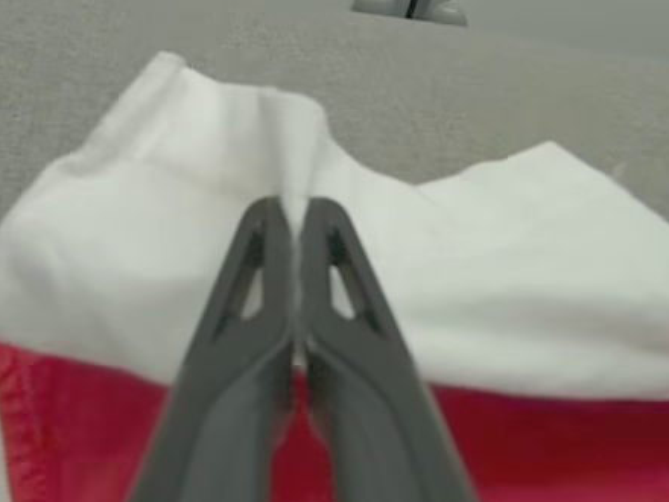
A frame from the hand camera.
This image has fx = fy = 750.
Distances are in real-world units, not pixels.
Tell me how far it is between the spot at (426,476) and the spot at (342,73).
24.6 cm
Which is the closer of the two, the spot at (271,49) or the spot at (60,417)?
The spot at (60,417)
Which one is closer up, the spot at (494,15) or the spot at (29,96)?
The spot at (29,96)
between the spot at (342,73) and the spot at (596,495) which is further from camera
The spot at (342,73)
So how far away from us is the spot at (426,476) in this picture?
6.5 cm
How far from the spot at (271,49) is the spot at (494,15)?
47.7 cm
